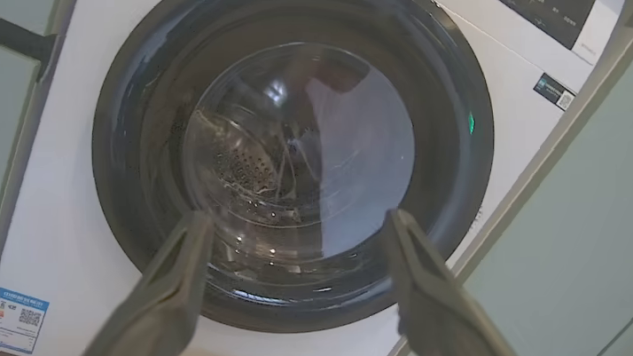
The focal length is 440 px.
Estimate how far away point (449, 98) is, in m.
0.52
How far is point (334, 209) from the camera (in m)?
0.61
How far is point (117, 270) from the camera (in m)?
0.59
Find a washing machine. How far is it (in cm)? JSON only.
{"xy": [342, 27], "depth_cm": 49.4}
